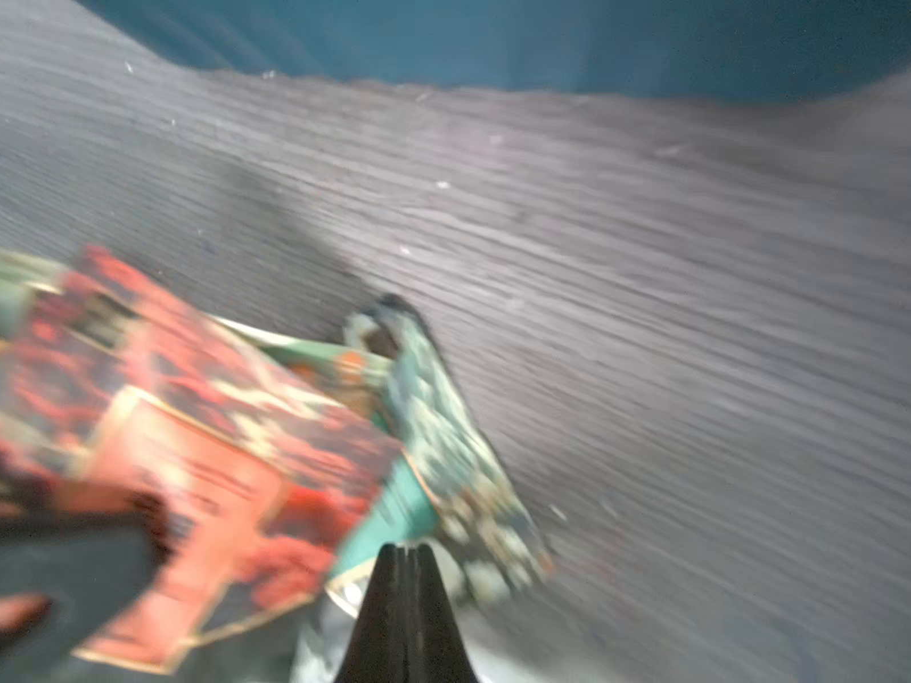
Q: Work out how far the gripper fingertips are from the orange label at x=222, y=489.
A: I estimate 4.9 cm.
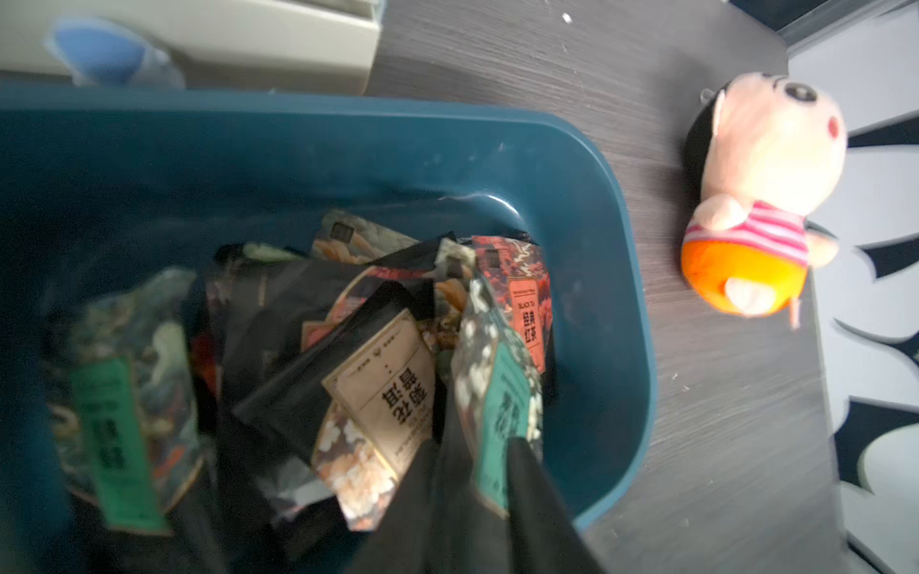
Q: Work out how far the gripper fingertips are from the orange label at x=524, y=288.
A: I estimate 8.4 cm.
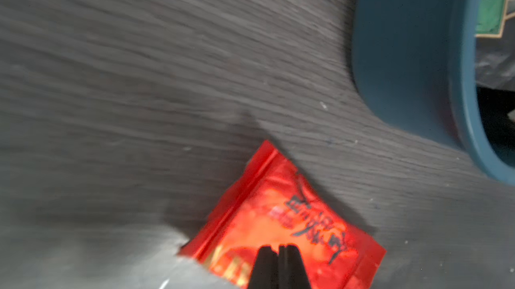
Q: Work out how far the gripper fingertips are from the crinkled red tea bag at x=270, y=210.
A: I estimate 2.3 cm.
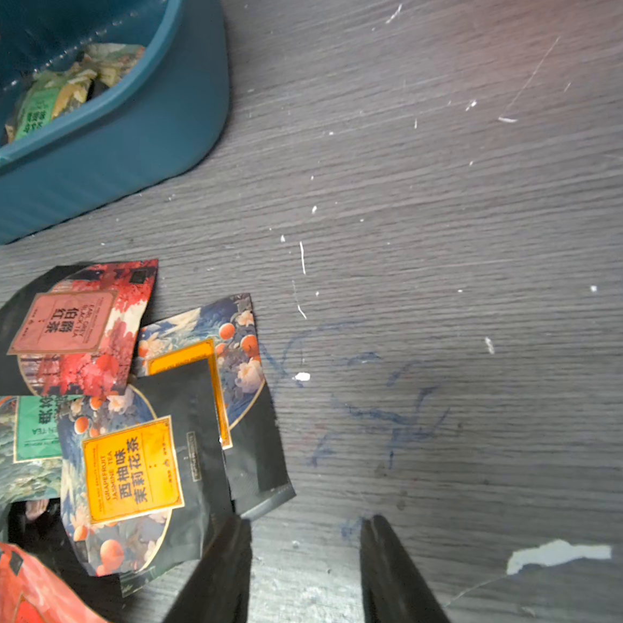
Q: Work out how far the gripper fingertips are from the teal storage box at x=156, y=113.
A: I estimate 18.1 cm.
